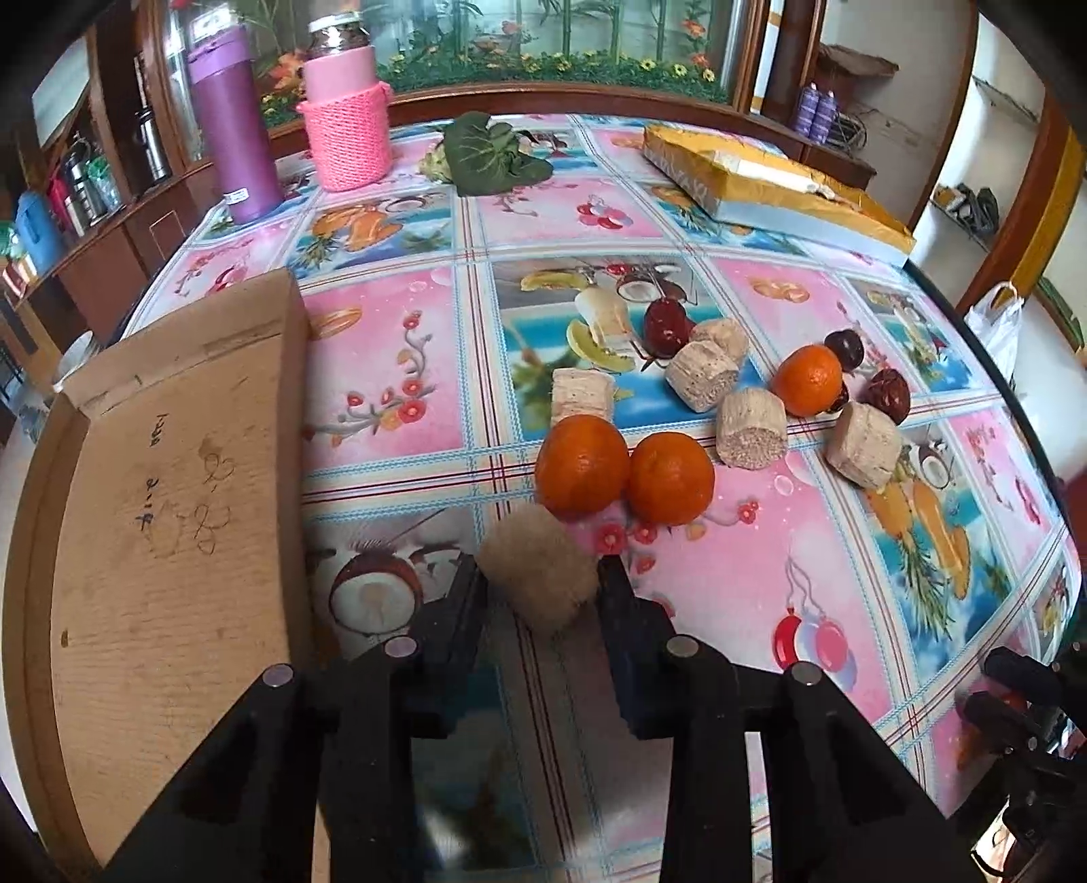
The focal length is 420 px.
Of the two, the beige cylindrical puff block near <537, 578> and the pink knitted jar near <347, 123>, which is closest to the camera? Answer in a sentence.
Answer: The beige cylindrical puff block near <537, 578> and the pink knitted jar near <347, 123> differ in depth, and the closer of them is the beige cylindrical puff block.
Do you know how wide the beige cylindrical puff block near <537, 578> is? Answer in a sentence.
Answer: The beige cylindrical puff block near <537, 578> is roughly 33 millimetres across.
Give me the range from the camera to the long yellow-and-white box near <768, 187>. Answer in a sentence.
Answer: The long yellow-and-white box near <768, 187> sits 244 millimetres from the camera.
